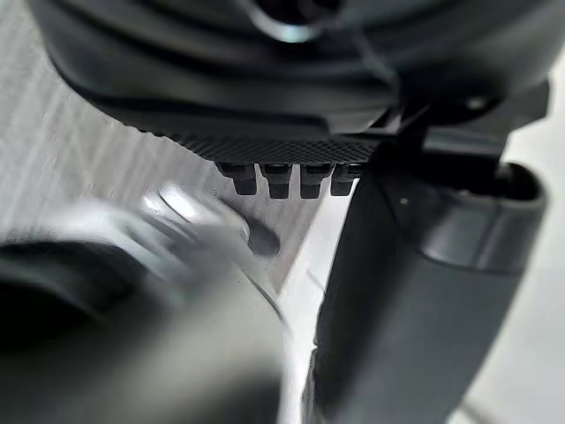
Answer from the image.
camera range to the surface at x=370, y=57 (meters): 0.042
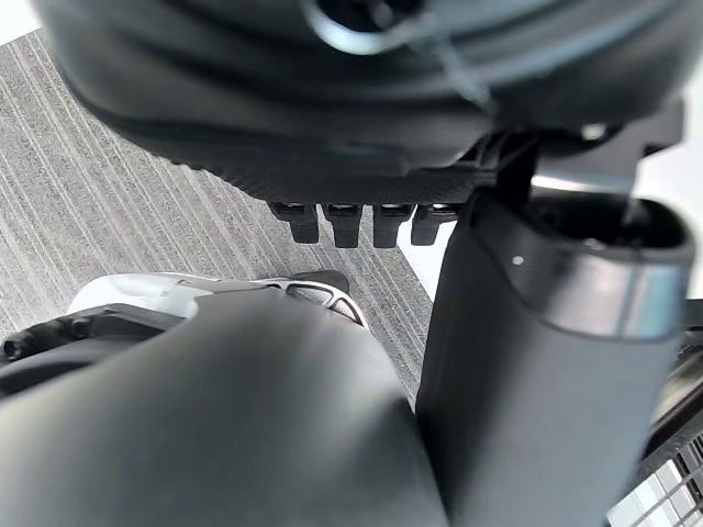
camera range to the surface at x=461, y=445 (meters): 0.061
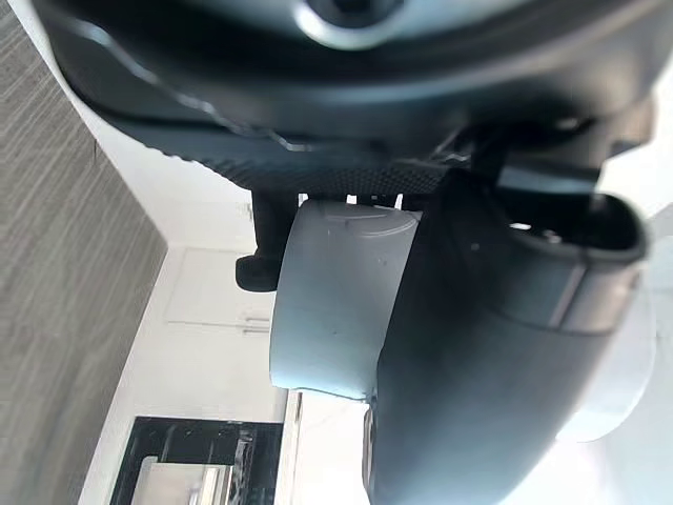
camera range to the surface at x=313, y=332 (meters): 0.090
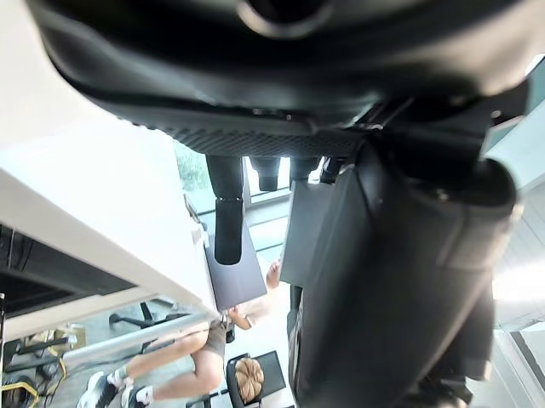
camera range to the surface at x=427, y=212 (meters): 0.045
